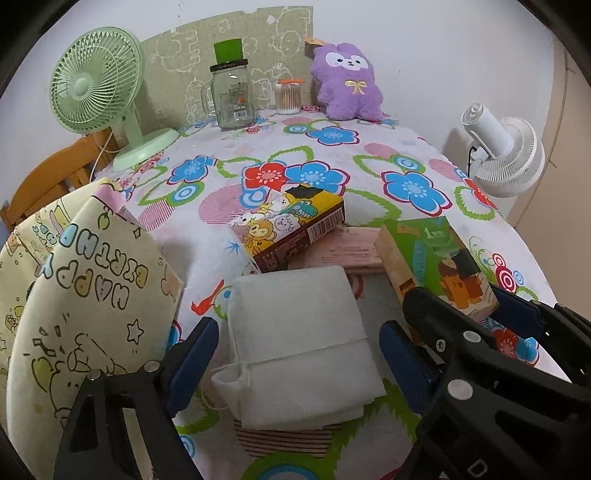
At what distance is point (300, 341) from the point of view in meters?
0.10

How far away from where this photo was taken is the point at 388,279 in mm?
148

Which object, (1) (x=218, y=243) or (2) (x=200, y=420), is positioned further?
(1) (x=218, y=243)

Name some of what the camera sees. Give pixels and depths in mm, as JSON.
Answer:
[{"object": "flat pink packet", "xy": [343, 251], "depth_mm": 154}]

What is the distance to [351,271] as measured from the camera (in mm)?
150

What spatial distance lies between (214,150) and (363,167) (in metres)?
0.23

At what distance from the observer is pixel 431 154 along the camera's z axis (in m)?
0.28

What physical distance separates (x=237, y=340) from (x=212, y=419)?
0.05 meters

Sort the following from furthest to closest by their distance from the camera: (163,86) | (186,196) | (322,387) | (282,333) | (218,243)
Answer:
(163,86)
(186,196)
(218,243)
(282,333)
(322,387)

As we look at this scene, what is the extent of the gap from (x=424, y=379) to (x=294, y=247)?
0.11 m

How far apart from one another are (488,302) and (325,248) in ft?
0.37

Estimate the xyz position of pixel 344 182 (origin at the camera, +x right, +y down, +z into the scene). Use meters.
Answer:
(0.049, -0.079, 0.225)

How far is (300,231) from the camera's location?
0.14 m

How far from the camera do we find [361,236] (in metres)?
0.16

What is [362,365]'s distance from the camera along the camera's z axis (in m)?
0.09

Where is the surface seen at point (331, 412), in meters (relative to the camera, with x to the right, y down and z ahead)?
(0.014, 0.064, 0.078)

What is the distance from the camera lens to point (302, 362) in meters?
0.09

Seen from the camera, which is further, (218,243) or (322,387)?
(218,243)
